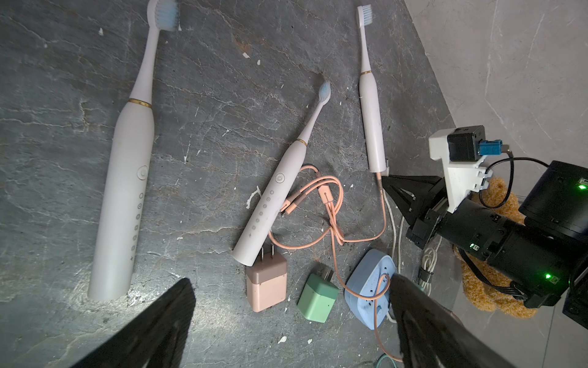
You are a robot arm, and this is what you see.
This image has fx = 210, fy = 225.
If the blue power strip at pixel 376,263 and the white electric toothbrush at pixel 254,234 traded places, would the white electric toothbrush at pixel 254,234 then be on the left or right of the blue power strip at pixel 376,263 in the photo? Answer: Right.
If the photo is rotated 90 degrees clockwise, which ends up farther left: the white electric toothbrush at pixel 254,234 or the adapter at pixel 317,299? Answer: The adapter.
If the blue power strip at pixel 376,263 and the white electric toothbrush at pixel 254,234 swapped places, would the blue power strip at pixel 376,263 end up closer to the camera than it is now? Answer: Yes.
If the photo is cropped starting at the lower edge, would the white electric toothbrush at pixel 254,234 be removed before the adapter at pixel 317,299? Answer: No.
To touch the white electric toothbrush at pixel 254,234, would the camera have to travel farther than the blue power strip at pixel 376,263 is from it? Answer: No.
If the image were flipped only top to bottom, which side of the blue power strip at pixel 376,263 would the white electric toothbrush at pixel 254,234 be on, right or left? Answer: Left.
